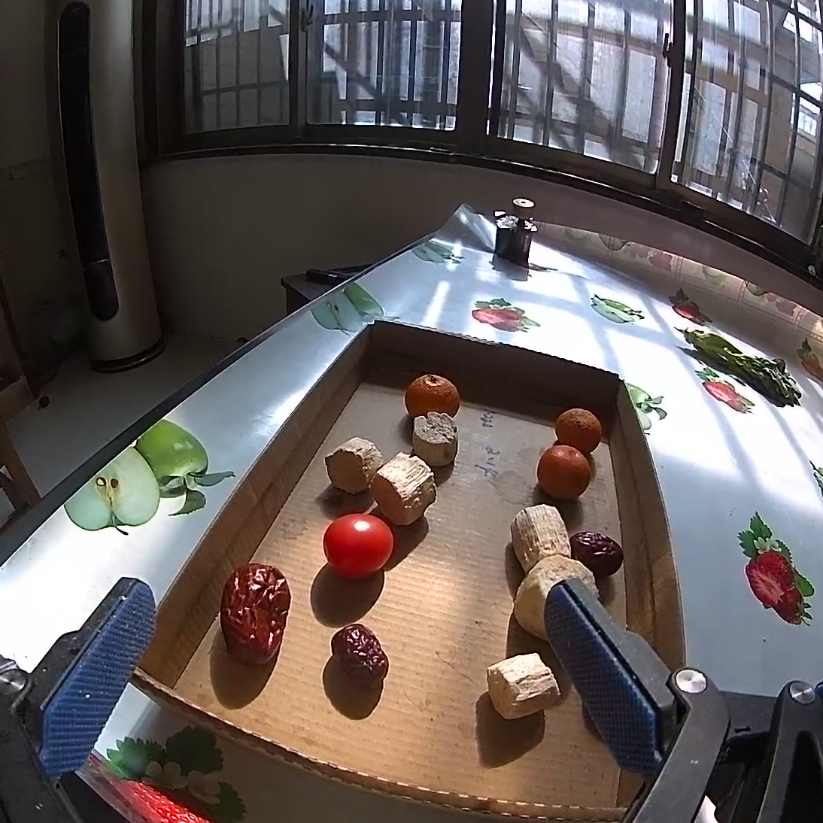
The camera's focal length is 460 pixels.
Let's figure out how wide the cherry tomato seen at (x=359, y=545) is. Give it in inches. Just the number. 1.3
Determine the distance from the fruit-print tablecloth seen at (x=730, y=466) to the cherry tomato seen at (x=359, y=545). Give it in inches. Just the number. 12.4
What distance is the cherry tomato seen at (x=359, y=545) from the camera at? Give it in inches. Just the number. 7.8
